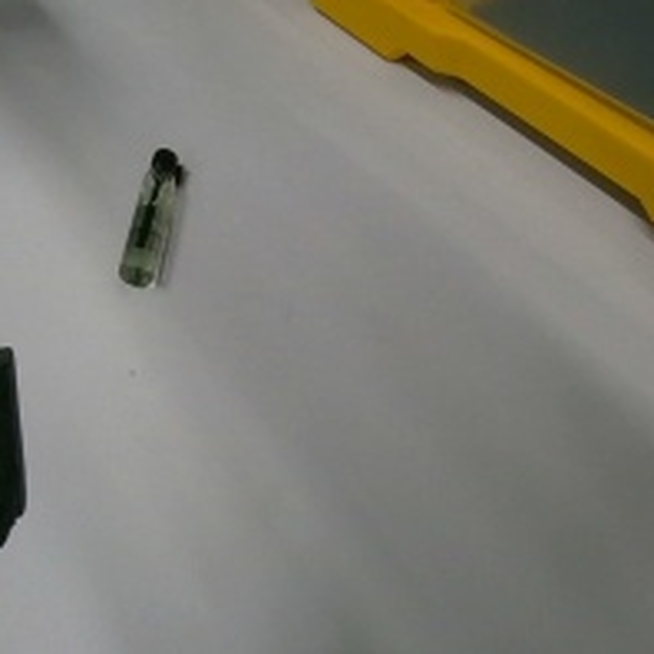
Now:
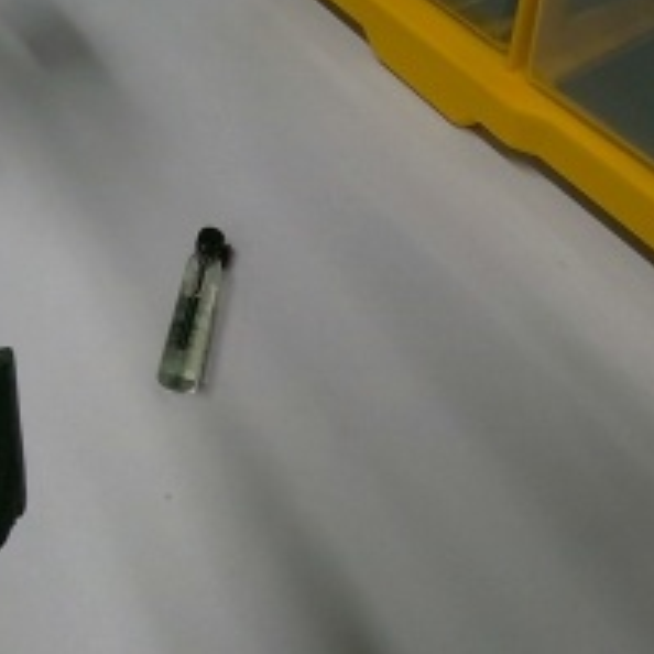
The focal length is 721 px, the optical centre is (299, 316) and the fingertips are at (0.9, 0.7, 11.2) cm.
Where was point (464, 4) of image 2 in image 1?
out of view
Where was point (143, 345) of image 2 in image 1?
[105, 248]
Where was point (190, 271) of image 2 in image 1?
[146, 186]
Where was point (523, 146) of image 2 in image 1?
[445, 69]
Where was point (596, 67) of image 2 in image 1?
out of view
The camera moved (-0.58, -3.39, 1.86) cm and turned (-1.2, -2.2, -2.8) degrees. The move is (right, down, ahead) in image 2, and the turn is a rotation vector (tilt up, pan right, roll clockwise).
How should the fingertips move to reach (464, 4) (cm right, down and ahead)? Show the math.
Match in image 1: out of view, so can't triangulate
Depth by eye: about 23.3 cm
Right of the camera = (x - centre x) * depth / focal length = (464 - 299) * 23.3 / 721 = 5.3 cm
Down from the camera = (y - centre y) * depth / focal length = (4 - 316) * 23.3 / 721 = -10.1 cm
Offset = (right, down, depth) - fingertips = (5.3, -10.1, 23.3) - (0.9, 0.7, 11.2) = (4.4, -10.8, 12.1) cm
Between the fingers? no
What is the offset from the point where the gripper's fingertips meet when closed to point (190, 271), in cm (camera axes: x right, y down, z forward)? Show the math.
Match in image 1: (146, 186)
Lens distortion: small
With the camera's turn undone = (146, 186) rotated by (1.2, 2.2, 2.8) degrees = (181, 165)
Disparity in y = 165 - 271 = -106 px
Pixels from centre = 165 - 316 = -151 px
Depth = (focal length * move down - pixels from centre * move ahead) / disparity = (721 * (-3.39) - (-151) * 1.86) / (-106) = (-2444.19 - (-280.86)) / (-106) = -2163.33 / (-106) = 20.4 cm
Right of the camera = (x - centre x) * depth / focal length = (190 - 299) * 20.4 / 721 = -3.1 cm
Down from the camera = (y - centre y) * depth / focal length = (271 - 316) * 20.4 / 721 = -1.3 cm
Offset = (right, down, depth) - fingertips = (-3.1, -1.3, 20.4) - (0.9, 0.7, 11.2) = (-4.0, -2.0, 9.2) cm
Between the fingers? no
